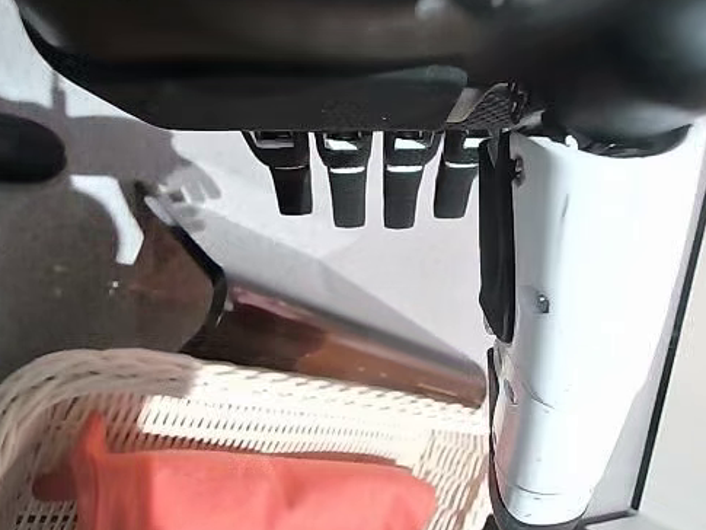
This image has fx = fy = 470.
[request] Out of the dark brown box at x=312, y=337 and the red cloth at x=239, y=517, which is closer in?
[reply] The red cloth
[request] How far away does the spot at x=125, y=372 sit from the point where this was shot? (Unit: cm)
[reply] About 20.6 cm
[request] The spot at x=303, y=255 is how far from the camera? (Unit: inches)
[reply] About 27.6 in
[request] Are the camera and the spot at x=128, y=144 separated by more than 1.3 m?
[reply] No
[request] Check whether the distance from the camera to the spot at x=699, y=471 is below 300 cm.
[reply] Yes
